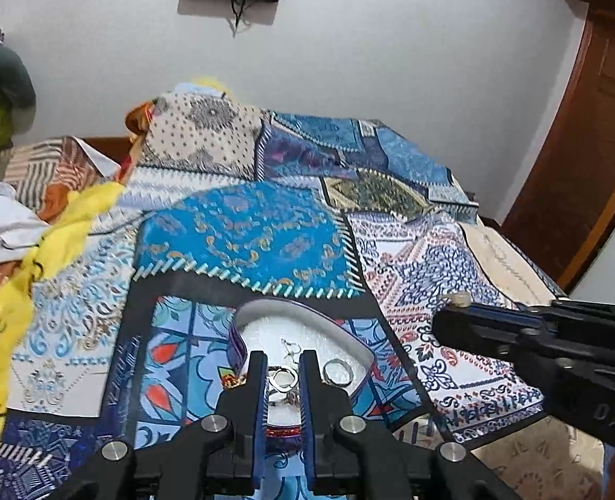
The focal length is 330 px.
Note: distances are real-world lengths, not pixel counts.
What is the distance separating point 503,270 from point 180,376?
0.421 metres

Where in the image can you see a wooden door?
(602, 96)

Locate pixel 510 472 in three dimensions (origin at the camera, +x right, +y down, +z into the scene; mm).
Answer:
(125, 126, 131)

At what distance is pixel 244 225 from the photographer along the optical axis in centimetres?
33.9

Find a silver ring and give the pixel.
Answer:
(282, 377)

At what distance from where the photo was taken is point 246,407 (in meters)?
0.083

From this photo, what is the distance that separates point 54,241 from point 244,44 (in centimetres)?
125.3

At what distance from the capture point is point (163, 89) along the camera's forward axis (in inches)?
48.40

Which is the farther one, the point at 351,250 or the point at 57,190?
the point at 57,190

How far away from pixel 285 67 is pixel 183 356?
4.680ft

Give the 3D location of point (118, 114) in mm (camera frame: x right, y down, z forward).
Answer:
(-854, -652, 1229)

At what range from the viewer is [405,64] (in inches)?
54.45

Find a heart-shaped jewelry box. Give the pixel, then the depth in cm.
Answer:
(341, 335), 22.1 cm

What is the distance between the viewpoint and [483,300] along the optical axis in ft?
0.925

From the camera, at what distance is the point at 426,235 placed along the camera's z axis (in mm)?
369

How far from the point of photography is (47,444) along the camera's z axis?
0.139 metres

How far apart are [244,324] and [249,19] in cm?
140.1

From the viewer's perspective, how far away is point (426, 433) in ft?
0.522

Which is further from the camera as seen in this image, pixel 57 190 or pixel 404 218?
pixel 57 190

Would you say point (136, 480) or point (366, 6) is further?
point (366, 6)
